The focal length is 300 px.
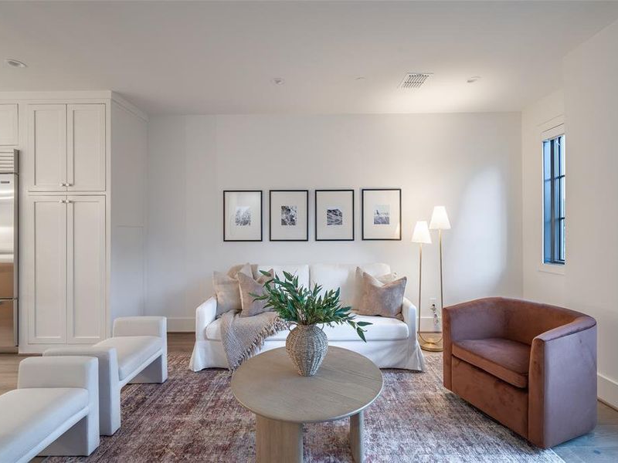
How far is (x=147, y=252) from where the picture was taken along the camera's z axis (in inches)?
155

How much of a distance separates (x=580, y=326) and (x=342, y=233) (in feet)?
8.08

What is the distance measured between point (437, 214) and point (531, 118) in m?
1.73

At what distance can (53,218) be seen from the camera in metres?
3.30

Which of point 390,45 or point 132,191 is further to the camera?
point 132,191

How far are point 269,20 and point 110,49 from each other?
4.60 ft

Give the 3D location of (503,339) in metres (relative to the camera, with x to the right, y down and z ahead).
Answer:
(1.54, 0.86, 2.39)

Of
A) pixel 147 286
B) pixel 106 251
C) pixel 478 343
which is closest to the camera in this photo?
pixel 478 343

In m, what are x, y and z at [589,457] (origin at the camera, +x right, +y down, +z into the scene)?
(1.64, 1.32, 1.75)

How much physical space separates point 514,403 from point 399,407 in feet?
2.49

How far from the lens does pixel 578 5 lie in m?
2.03

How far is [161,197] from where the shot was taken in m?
3.95

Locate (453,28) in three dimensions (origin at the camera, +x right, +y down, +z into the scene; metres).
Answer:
(1.06, -1.50, 2.21)

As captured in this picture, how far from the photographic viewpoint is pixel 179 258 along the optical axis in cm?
395

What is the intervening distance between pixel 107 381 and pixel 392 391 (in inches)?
82.2

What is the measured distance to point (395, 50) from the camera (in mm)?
2490

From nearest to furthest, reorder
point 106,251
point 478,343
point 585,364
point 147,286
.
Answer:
point 585,364
point 478,343
point 106,251
point 147,286

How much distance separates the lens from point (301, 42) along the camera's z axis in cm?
238

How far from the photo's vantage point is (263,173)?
12.9ft

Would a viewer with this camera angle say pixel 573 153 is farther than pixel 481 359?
Yes

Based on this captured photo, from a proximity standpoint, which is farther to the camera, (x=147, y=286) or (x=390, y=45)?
(x=147, y=286)

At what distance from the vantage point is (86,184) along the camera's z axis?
3294mm

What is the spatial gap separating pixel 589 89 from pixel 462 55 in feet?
3.42
